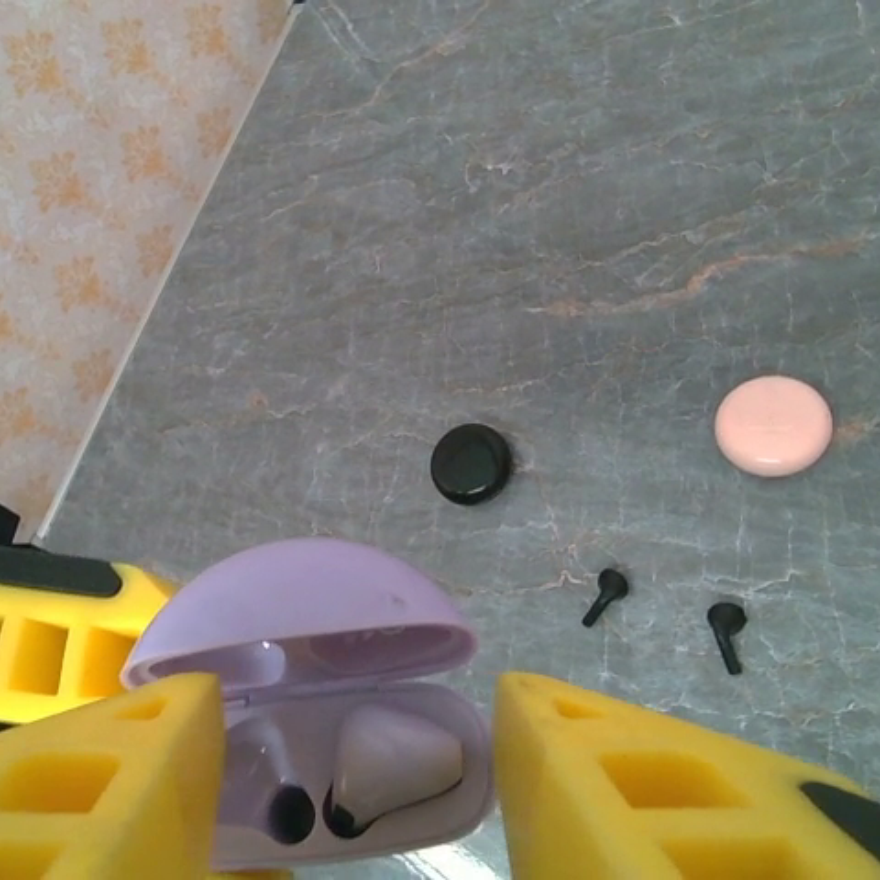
gripper tip distance to the closed black disc case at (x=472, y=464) = 0.33 m
